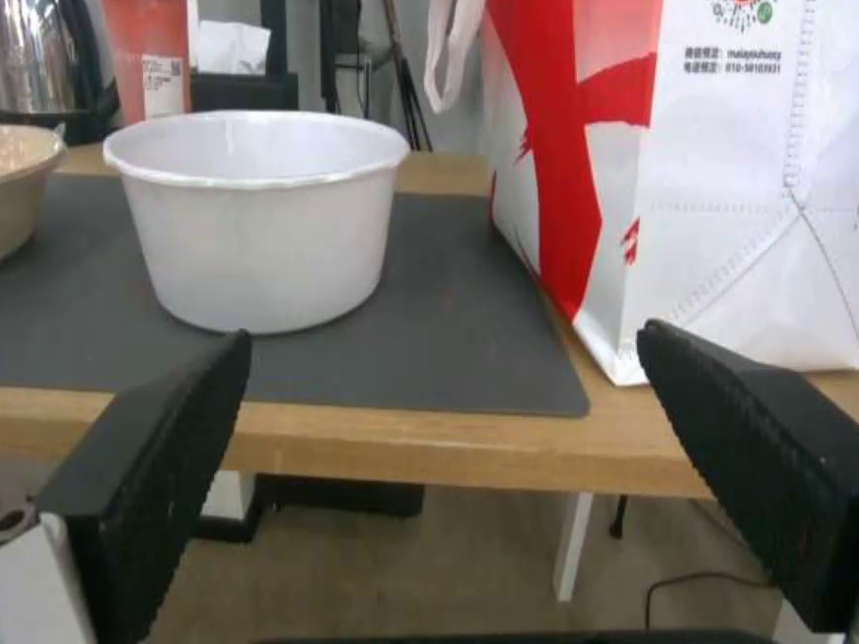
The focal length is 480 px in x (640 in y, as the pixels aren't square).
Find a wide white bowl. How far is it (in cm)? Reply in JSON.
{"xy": [260, 215], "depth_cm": 30.2}
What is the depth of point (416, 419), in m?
0.291
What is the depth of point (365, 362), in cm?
33.3
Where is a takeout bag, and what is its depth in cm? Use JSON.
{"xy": [699, 132], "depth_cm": 28.6}
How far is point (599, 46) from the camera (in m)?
0.293
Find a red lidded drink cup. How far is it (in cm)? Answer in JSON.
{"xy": [143, 36], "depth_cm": 45.8}
